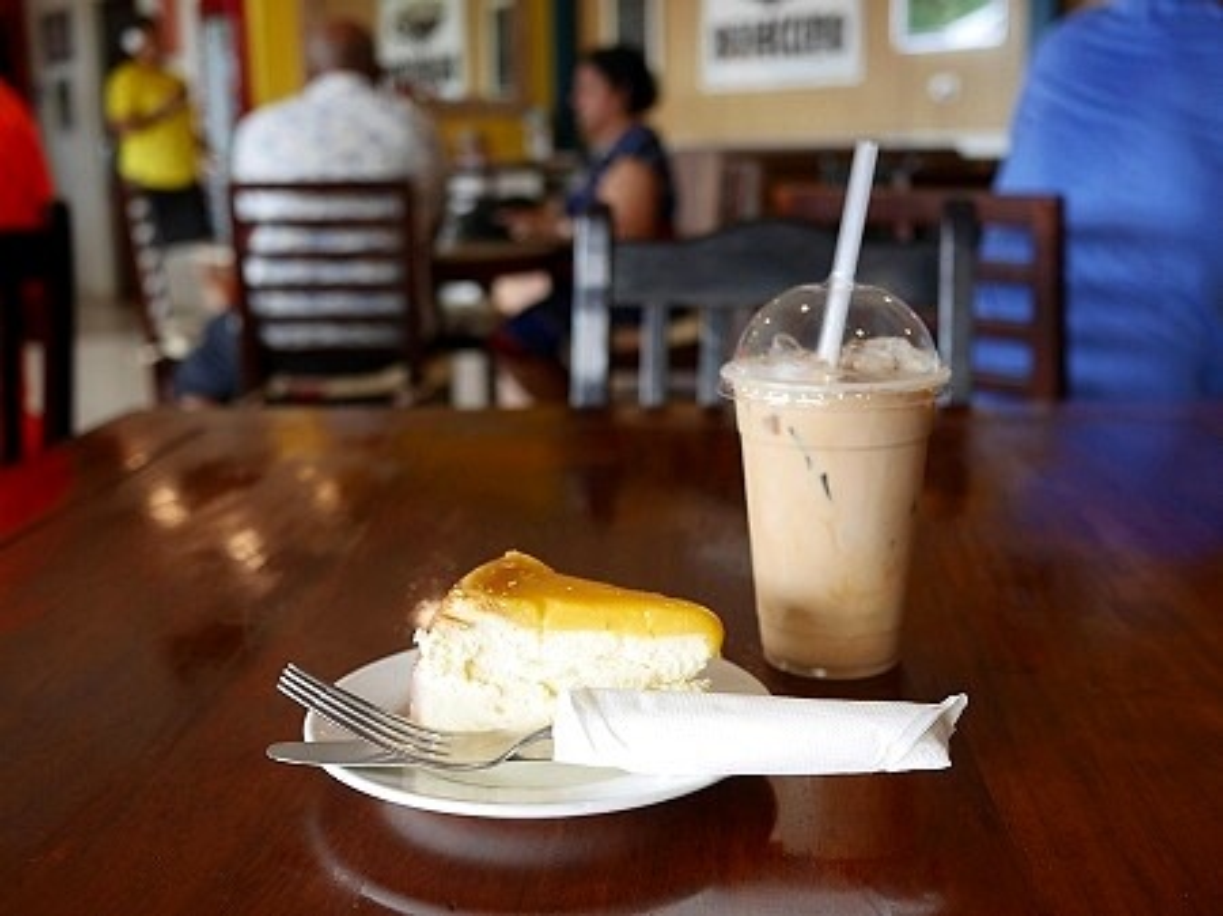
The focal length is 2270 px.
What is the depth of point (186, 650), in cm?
98.0
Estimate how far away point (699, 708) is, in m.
0.790
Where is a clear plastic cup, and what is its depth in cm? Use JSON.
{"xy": [832, 474], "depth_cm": 92.0}
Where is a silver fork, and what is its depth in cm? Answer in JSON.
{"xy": [403, 729], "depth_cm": 82.0}
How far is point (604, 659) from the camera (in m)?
0.829
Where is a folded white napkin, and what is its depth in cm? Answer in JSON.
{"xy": [748, 735], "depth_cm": 78.2}
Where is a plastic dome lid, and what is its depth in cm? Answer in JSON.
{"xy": [862, 349], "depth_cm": 92.6}
